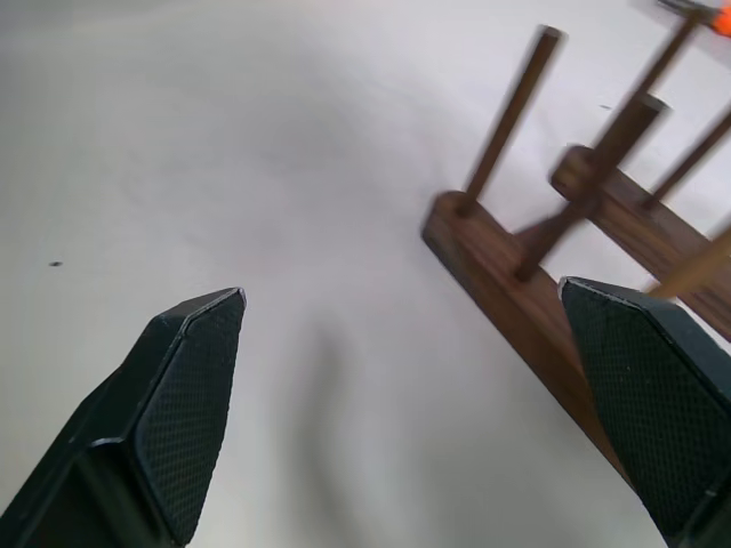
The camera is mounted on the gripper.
viewer distance to the point at (191, 250)	179 mm.
distance from camera to the point at (308, 517)	131 mm.
the point at (676, 412) compared to the point at (458, 256), nearer	The point at (676, 412).
